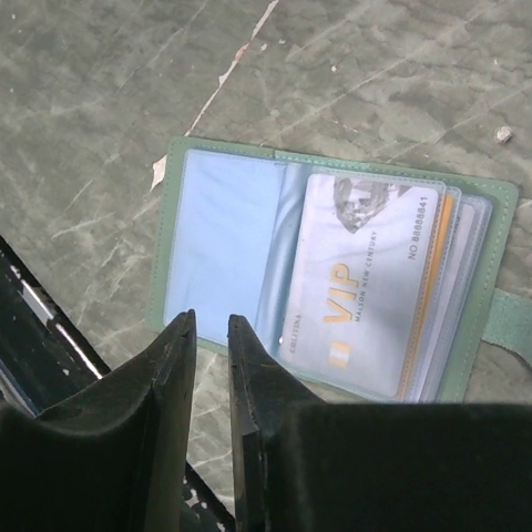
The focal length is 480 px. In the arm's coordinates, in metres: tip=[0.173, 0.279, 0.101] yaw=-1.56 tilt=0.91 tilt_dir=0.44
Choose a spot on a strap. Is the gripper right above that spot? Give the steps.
Strap: pixel (524, 329)
Where the gripper would land: (296, 294)
Offset right in the picture ≈ 0.090 m
Offset up in the picture ≈ -0.010 m
Picture right, in the arm's axes = (cos(yaw), sin(yaw)) = (cos(-1.56), sin(-1.56)) = (0.011, -1.000)
Picture up, in the arm's axes = (-sin(yaw), cos(yaw)) = (1.000, 0.011)
Move = offset right × picture right + offset up × picture up = 0.090 × (0.011, -1.000) + (-0.010) × (1.000, 0.011) = (-0.009, -0.090) m
New position = tip + move = (0.173, 0.279) + (-0.009, -0.090) = (0.164, 0.189) m
Length of the move = √((-0.009)² + (-0.090)²) = 0.090 m
Lined up (within 0.02 m)? 0.090 ≥ 0.02, so no
